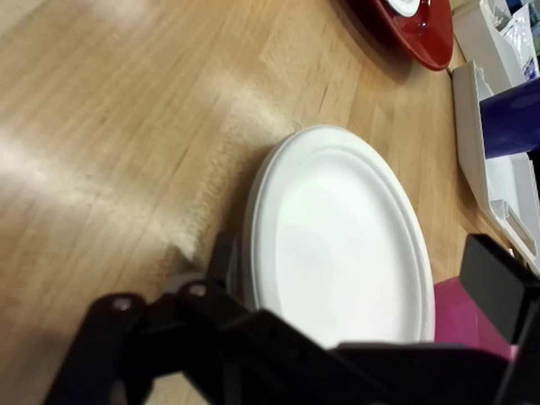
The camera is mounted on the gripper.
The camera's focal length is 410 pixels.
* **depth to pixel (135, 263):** 0.141 metres
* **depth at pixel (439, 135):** 0.403 metres
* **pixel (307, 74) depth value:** 0.247 metres
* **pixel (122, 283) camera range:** 0.136 metres
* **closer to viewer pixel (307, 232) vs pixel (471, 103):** pixel (307, 232)
